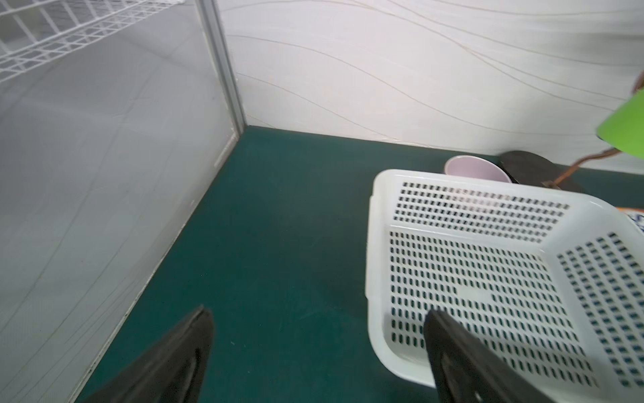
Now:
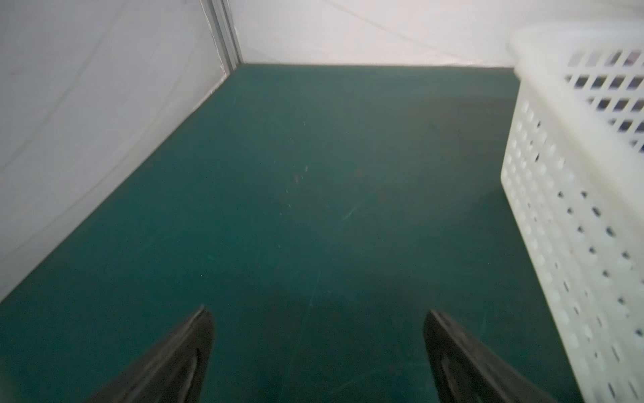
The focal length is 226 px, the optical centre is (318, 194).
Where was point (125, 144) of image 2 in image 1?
[181, 196]
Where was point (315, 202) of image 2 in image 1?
[296, 237]
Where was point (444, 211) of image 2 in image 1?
[357, 243]
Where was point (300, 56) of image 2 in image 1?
[287, 125]
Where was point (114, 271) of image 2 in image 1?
[198, 273]
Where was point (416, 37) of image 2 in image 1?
[362, 123]
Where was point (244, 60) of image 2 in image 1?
[248, 123]
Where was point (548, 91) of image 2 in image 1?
[371, 215]
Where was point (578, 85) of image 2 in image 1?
[409, 192]
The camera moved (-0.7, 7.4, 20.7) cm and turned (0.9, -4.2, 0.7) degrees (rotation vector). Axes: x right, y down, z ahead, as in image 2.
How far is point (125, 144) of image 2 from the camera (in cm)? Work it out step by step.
Match in image 1: (181, 196)
Lens distortion: small
Corrected for the turn = (181, 196) rotated by (-0.9, 4.2, -0.7) degrees = (203, 201)
Shift in x = 203 - 125 = 78 px
Pixels from centre = 203 - 318 = -115 px
Depth = (focal length * move right - pixels from centre * move ahead) / shift = (226 * (-0.7) - (-115) * 20.7) / 78 = (-158.2 - (-2380.5)) / 78 = 2222.3 / 78 = 28.5 cm
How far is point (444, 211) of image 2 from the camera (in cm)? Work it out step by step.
Match in image 1: (357, 243)
Lens distortion: small
Corrected for the turn = (357, 243) rotated by (-0.9, 4.2, -0.7) degrees = (375, 247)
Shift in x = 375 - 444 = -69 px
Pixels from centre = 375 - 318 = 57 px
Depth = (focal length * move right - pixels from centre * move ahead) / shift = (226 * (-0.7) - 57 * 20.7) / (-69) = (-158.2 - 1179.9) / (-69) = -1338.1 / (-69) = 19.4 cm
